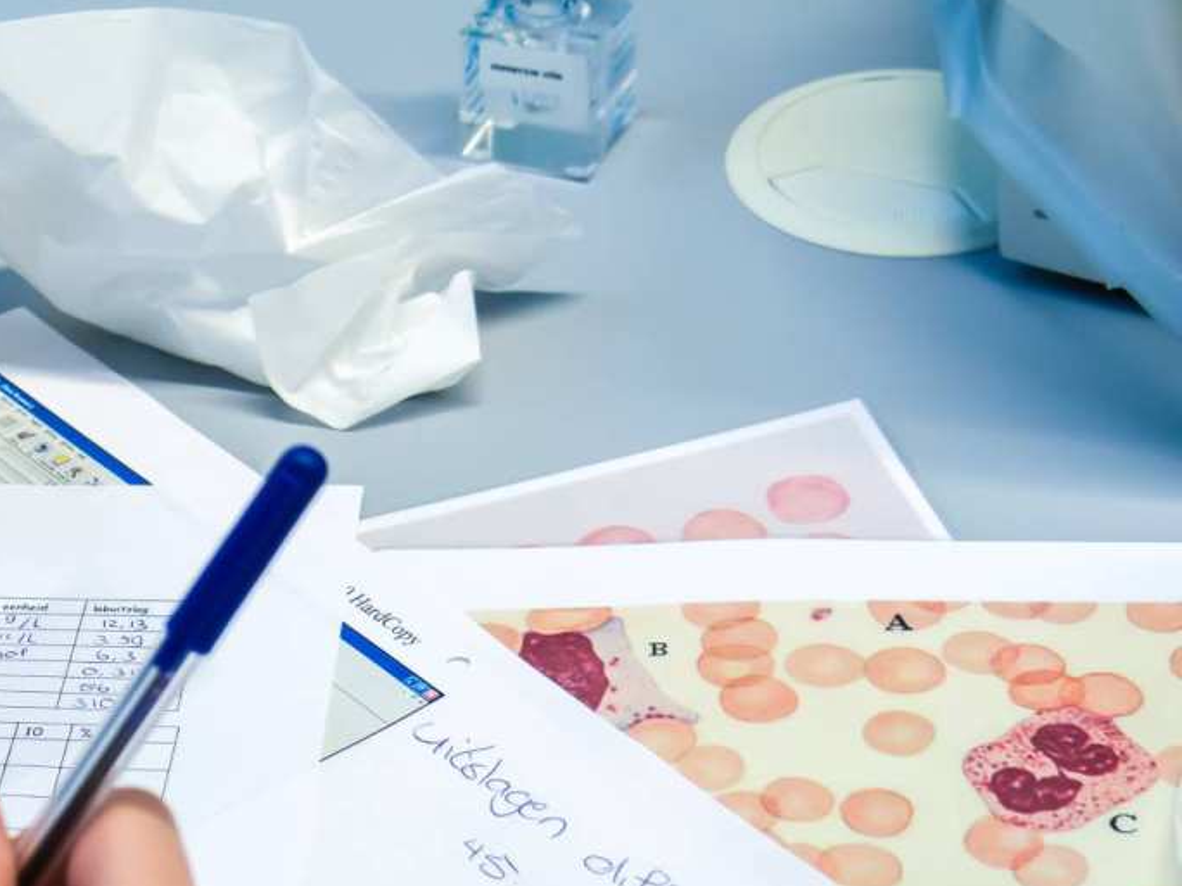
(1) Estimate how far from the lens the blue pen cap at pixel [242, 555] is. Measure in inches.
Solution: The depth is 29.2 in.
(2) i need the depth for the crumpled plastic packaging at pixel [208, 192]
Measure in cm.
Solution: Somewhere near 101.1 cm.
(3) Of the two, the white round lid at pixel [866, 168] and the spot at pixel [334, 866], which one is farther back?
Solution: The white round lid at pixel [866, 168] is more distant.
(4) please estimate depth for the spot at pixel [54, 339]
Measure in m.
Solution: Around 1.039 m.
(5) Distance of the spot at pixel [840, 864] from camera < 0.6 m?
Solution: No
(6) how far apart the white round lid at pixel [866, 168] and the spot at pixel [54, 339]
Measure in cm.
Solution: 26.8 cm
